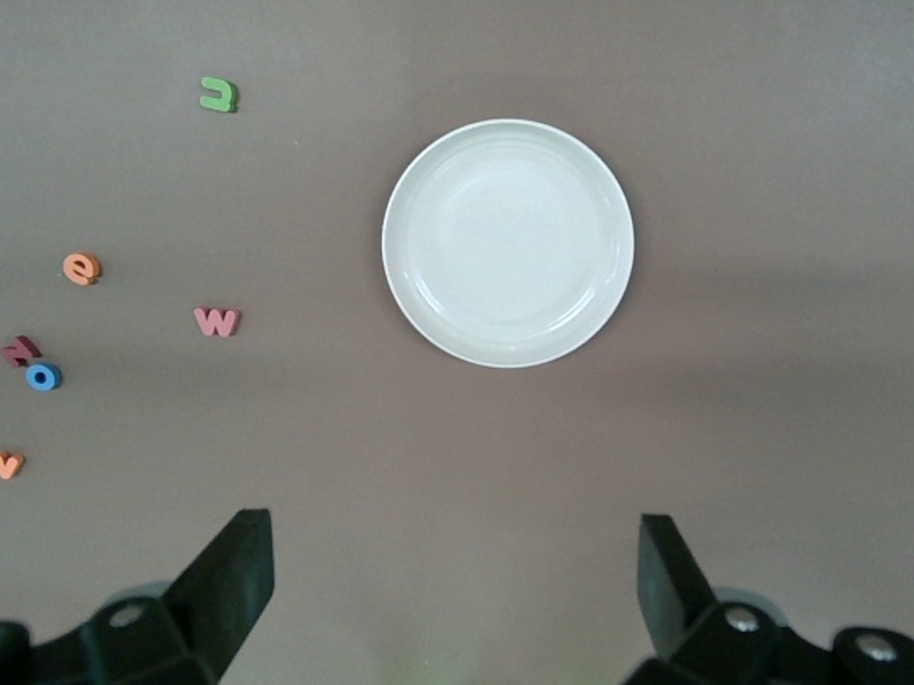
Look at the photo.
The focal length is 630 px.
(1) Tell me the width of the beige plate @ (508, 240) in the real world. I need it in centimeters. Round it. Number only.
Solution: 20
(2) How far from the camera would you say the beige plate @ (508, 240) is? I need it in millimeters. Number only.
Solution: 511
